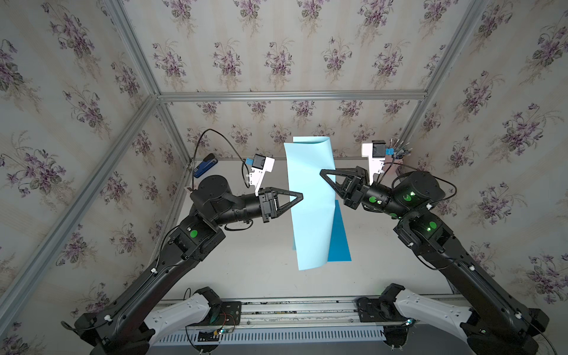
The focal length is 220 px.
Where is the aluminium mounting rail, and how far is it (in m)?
(342, 313), 0.761 m
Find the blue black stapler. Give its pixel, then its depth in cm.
(210, 161), 116.9 cm
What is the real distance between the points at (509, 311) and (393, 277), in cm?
45.8
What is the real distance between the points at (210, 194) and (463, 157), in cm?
92.2
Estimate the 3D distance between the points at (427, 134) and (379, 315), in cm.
80.4
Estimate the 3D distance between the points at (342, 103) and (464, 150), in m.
0.527
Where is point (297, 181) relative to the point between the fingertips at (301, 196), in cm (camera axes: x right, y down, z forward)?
-1.1, -3.6, -0.7
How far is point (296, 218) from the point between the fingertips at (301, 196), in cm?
5.1
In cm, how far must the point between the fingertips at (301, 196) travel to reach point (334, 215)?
9.2
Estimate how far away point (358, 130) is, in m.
1.154
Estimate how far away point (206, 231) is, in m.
0.434
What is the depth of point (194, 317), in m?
0.583
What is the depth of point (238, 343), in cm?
69.7
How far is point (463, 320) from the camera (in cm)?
47.7
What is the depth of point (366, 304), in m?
0.760
